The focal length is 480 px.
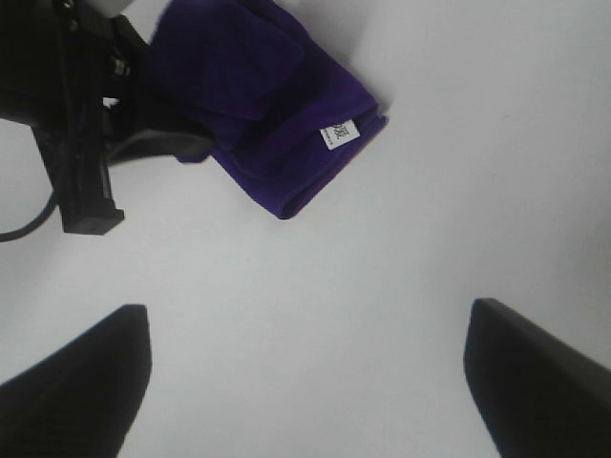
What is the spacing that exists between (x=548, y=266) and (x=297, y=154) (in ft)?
0.58

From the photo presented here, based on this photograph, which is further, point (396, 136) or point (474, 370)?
point (396, 136)

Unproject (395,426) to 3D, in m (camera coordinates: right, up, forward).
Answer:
(0.062, -0.148, 0.332)

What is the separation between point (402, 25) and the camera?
1.057 feet

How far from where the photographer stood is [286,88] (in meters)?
0.32

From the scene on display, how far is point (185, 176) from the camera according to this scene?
0.37m

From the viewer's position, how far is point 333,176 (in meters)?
0.33

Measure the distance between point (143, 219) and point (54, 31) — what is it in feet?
0.60

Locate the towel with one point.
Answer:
(258,94)

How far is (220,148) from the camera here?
327mm

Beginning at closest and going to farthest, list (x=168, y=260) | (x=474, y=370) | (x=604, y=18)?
(x=474, y=370) → (x=604, y=18) → (x=168, y=260)

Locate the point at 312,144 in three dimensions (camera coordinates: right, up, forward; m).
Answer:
(0.005, 0.046, 0.323)

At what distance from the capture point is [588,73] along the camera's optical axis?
29.4 centimetres

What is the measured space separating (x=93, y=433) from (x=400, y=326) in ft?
0.86

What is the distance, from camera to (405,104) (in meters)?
0.32

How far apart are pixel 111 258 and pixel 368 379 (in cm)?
22.8

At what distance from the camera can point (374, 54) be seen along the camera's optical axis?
0.33m

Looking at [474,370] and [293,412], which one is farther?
[293,412]
